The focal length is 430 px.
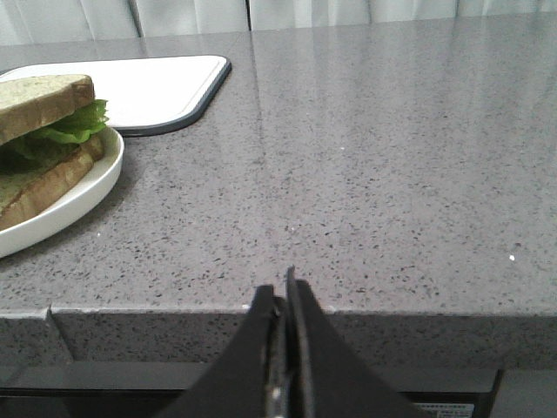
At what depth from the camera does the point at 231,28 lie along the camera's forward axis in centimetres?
74.2

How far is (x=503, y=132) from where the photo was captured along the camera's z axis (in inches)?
13.02

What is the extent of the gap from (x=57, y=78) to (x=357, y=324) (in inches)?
11.06

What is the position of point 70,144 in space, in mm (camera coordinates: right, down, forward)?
(-147, -39, 309)

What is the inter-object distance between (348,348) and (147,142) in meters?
0.320

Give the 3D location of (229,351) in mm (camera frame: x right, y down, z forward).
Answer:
(-9, 29, 81)

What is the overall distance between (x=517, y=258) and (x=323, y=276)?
0.313ft

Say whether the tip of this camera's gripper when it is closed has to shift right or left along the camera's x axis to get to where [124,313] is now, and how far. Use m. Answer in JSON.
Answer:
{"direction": "left", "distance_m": 0.074}

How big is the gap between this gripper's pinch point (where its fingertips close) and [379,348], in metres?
0.101

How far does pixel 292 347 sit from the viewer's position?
0.092 metres

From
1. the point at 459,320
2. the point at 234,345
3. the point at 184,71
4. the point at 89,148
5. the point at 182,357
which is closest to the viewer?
the point at 234,345

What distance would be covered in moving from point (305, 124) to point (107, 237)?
19.4 centimetres

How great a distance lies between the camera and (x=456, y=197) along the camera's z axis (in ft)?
0.857

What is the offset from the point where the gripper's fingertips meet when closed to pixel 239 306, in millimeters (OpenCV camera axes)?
(-20, 18, 82)

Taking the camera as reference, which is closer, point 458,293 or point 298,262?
point 458,293

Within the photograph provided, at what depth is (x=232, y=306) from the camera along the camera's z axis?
19.9 cm

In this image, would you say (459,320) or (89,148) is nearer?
(459,320)

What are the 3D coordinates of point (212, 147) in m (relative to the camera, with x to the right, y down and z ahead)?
(-0.051, -0.042, 0.349)

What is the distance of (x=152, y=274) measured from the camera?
22.2 centimetres

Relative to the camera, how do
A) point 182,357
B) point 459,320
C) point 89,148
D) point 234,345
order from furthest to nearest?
point 89,148 > point 182,357 > point 459,320 > point 234,345

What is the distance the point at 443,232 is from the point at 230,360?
0.185 m

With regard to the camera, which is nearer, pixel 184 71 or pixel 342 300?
pixel 342 300

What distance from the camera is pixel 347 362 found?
0.076 m

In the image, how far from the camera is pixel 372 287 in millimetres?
202

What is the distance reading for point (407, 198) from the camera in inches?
10.37

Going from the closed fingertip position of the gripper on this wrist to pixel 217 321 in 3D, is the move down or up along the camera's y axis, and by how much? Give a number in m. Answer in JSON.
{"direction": "down", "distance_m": 0.025}
